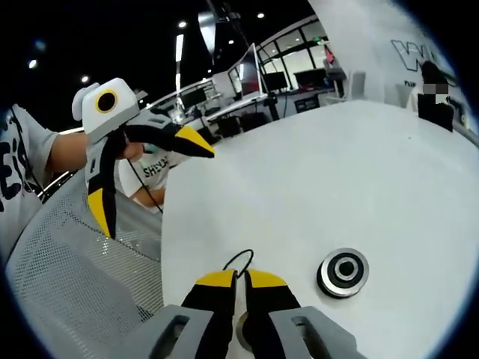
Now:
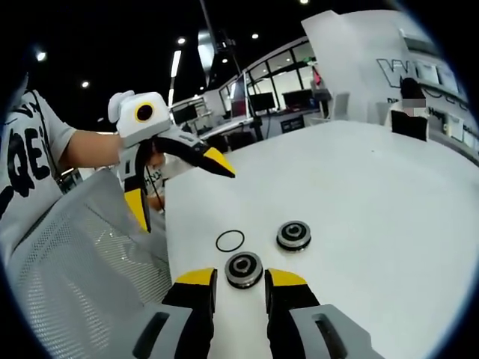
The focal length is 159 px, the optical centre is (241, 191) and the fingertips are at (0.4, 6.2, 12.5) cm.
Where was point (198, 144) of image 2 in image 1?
[170, 125]
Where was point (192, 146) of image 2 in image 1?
[163, 128]
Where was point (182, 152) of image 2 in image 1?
[154, 137]
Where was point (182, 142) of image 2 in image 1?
[151, 126]
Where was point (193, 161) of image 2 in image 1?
[166, 144]
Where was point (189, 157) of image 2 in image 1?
[162, 141]
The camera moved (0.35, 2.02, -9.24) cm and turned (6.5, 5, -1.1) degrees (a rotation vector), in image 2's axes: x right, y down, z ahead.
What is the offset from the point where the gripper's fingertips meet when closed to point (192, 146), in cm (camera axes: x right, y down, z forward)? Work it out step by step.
Match in image 1: (163, 128)
Lens distortion: large, but it has little effect on this depth
With the camera's turn undone = (163, 128) rotated by (-6.5, -5, 1.1) degrees = (150, 144)
Shift in x = 150 - 192 = -42 px
Pixels from centre = 150 - 241 = -91 px
Depth = (focal length * move right - pixels from centre * move ahead) / shift = (159 * 0.35 - (-91) * (-9.24)) / (-42) = (55.65 - 840.84) / (-42) = -785.19 / (-42) = 18.7 cm
Right of the camera ~ -6.0 cm
Down from the camera ~ -5.5 cm
Offset = (right, down, depth) - fingertips = (-6.0, -5.5, 18.7) - (0.4, 6.2, 12.5) = (-6.4, -11.7, 6.2) cm
Between the fingers? no
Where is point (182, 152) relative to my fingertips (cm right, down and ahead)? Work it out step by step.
Match in image 1: (154, 137)
Lens distortion: too large to triangulate
Estimated depth ~ 20.2 cm
Right of the camera ~ -8.0 cm
Down from the camera ~ -5.3 cm
Offset = (right, down, depth) - fingertips = (-8.0, -5.3, 20.2) - (0.4, 6.2, 12.5) = (-8.4, -11.5, 7.7) cm
Between the fingers? no
